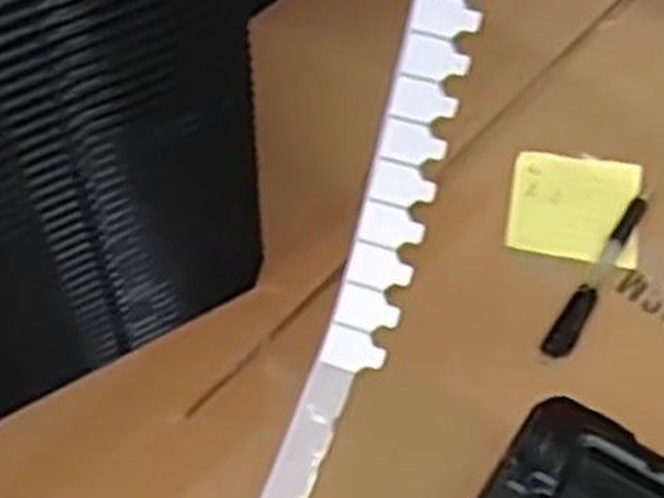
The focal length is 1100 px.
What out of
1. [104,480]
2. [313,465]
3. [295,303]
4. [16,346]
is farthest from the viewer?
[16,346]

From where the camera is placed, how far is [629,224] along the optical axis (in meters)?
0.64

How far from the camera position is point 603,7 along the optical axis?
755 millimetres

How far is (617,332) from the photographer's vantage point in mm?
606

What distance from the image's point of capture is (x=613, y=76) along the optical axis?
2.384ft

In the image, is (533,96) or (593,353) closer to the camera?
(593,353)

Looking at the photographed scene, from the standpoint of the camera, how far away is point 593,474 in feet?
1.55

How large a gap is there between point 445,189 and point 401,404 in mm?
147

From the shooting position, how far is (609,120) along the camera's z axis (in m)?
0.71

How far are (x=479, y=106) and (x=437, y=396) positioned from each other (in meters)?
0.21

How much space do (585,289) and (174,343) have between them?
0.753 ft

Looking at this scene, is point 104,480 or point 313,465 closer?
point 313,465

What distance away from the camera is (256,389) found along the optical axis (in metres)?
0.59

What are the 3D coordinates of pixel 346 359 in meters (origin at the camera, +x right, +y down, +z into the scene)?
(0.006, 0.050, 0.504)

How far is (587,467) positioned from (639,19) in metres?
0.39

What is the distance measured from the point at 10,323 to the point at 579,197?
0.35 metres

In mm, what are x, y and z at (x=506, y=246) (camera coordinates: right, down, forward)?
(100, -1, 633)

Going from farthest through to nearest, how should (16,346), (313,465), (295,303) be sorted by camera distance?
(16,346)
(295,303)
(313,465)

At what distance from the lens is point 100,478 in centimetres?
54.9

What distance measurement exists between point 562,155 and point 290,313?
0.645 feet

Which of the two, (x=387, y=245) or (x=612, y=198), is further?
(x=612, y=198)

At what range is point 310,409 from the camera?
0.50 m

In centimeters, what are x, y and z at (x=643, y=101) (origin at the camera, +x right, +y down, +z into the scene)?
(20.3, -9.6, 71.9)
